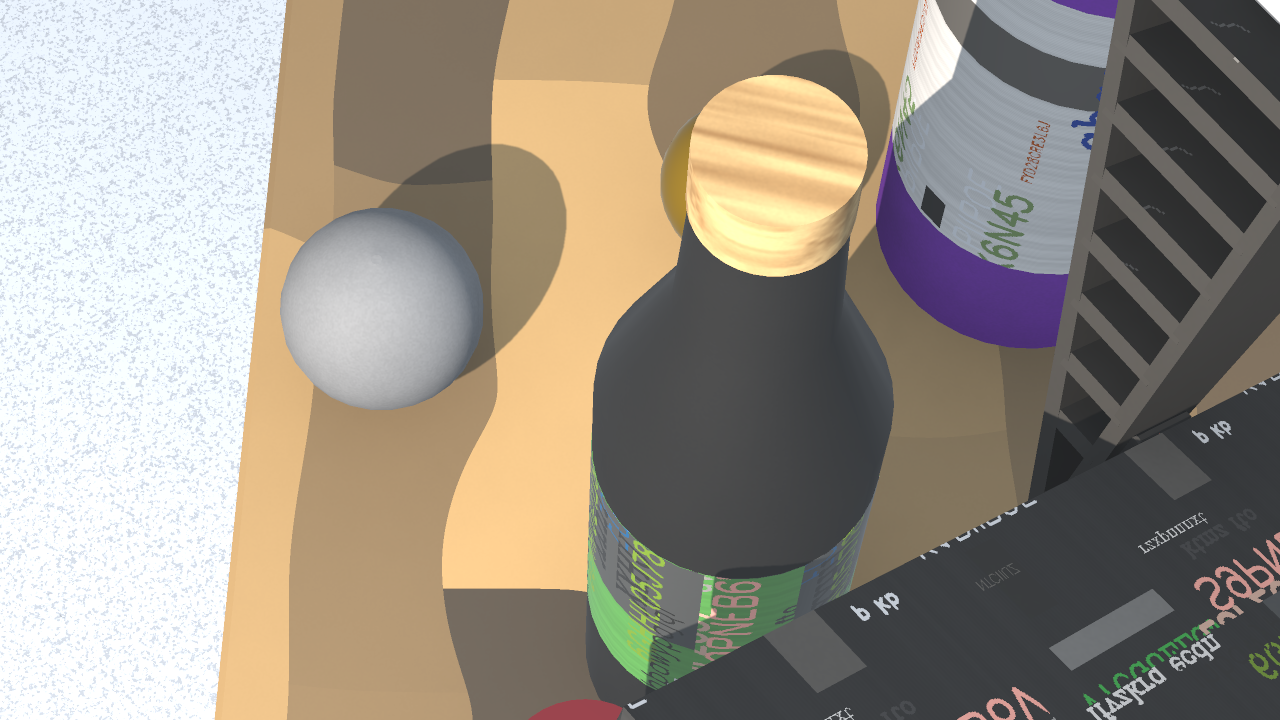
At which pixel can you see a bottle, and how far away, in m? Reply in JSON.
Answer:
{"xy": [737, 401], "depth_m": 0.498}

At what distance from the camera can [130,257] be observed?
1.50 m

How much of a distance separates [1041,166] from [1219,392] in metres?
0.11

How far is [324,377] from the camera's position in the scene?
656 mm

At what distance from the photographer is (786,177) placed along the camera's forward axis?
17.72 inches

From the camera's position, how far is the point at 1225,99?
1.035ft

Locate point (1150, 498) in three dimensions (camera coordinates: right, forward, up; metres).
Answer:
(0.064, 0.337, -0.017)

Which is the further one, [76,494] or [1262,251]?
[76,494]

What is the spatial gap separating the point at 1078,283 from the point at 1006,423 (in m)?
0.35

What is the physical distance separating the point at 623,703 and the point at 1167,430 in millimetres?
302

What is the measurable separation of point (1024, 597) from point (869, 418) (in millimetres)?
205

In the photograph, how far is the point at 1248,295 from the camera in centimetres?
32.7

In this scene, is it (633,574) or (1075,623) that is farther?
(633,574)

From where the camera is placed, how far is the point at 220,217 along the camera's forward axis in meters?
1.51

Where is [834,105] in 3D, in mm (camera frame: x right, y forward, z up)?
(33, 457, 43)

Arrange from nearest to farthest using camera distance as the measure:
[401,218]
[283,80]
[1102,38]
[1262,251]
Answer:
1. [1262,251]
2. [1102,38]
3. [401,218]
4. [283,80]

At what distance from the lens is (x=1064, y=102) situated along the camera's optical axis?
0.59m

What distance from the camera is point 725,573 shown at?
1.772ft
